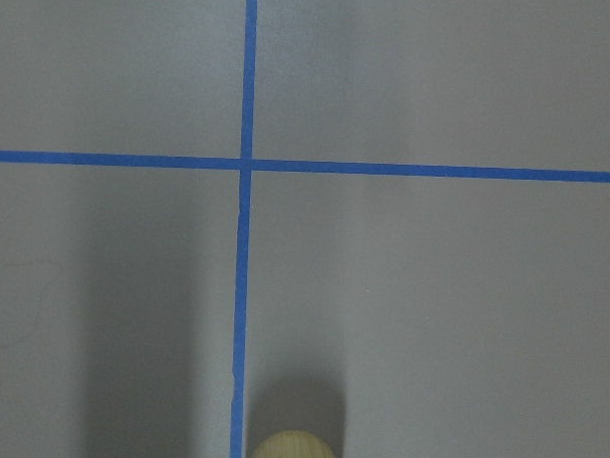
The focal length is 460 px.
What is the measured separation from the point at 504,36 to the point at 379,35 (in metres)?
0.120

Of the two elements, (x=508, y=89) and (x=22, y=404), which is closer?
(x=22, y=404)

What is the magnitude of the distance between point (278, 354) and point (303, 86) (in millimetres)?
240

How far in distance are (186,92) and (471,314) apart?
0.323 metres

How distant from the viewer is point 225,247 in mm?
403

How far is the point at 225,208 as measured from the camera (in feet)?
1.330

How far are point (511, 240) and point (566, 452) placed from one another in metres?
0.195

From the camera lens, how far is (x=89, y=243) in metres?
0.396

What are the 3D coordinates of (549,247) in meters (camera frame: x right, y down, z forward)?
(0.224, 0.017, 0.422)

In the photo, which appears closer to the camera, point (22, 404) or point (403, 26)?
point (22, 404)

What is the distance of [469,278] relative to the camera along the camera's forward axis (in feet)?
1.363

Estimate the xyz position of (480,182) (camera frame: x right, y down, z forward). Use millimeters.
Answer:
(161, -43, 422)

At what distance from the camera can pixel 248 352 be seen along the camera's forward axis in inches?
15.68

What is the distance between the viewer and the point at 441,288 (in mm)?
413

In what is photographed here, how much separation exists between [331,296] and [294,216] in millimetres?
78

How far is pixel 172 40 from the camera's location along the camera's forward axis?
16.23 inches

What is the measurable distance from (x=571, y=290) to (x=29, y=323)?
47.8 centimetres

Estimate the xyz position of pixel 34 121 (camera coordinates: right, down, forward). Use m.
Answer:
(-0.235, -0.094, 0.400)

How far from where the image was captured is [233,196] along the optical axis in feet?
1.334

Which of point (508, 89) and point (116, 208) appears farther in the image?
point (508, 89)

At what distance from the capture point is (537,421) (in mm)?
411
